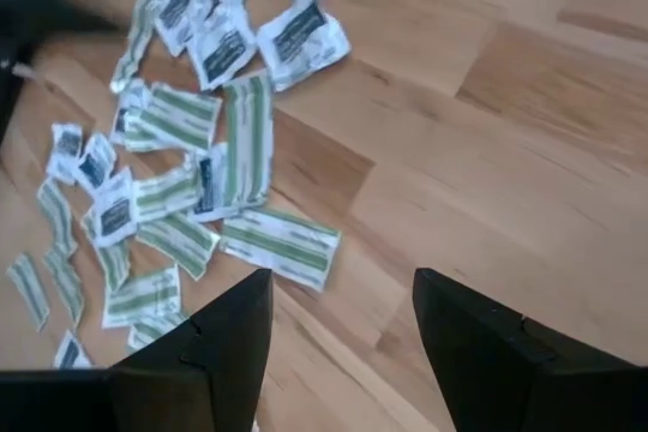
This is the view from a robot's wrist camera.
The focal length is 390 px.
How far are the tips of the gripper jaws from the green-striped bandage sachet at (21, 271)?
42.8 cm
What is the fingertip distance to the green-white strip at (66, 277)?
33.7 cm
The green-and-white strip sachet at (276, 240) closer than 30 cm to the fingertips? (Y/N)
Y
